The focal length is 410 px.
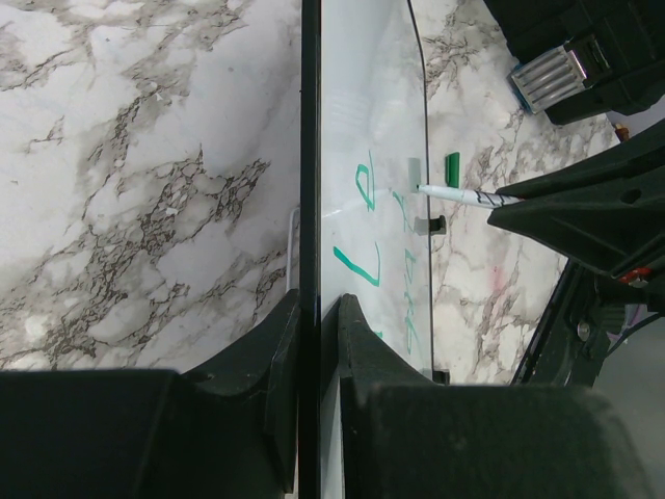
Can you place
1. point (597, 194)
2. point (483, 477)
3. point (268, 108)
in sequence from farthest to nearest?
point (268, 108) → point (597, 194) → point (483, 477)

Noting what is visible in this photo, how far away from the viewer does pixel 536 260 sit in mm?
536

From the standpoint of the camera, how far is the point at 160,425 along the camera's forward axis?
0.037 m

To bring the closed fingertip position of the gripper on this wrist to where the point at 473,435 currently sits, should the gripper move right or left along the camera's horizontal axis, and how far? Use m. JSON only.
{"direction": "right", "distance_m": 0.017}

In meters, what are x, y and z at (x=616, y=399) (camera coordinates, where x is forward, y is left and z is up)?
(0.596, -0.417, -0.215)

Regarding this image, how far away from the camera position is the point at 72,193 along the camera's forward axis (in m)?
0.266

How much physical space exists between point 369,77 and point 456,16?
0.383 metres

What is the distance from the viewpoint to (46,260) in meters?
0.256

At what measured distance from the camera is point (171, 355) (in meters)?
0.290

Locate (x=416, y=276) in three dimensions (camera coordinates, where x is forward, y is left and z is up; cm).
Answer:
(31.0, -6.2, -1.6)

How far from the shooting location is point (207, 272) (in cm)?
30.8

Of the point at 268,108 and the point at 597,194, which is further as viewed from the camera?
the point at 268,108

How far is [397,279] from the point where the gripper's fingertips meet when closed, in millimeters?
106

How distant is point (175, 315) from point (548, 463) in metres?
0.296

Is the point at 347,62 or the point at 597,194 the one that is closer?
the point at 347,62

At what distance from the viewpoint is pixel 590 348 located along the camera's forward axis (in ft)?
1.886

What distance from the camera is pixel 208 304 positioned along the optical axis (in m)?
0.306

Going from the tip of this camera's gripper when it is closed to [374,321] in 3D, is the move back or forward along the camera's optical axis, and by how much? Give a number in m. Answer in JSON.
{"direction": "forward", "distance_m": 0.042}

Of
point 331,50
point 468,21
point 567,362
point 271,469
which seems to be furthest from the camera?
point 567,362

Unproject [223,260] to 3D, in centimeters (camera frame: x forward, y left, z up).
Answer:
(31.5, 8.6, -0.5)

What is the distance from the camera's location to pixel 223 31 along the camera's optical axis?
1.090 ft

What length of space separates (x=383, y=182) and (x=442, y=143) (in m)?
0.269

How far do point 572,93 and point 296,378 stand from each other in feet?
1.820

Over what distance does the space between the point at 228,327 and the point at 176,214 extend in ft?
0.308

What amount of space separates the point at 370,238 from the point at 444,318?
0.276 meters

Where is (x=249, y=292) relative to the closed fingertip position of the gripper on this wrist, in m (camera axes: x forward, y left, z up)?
(0.175, 0.062, -0.012)

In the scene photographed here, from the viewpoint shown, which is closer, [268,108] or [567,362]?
[268,108]
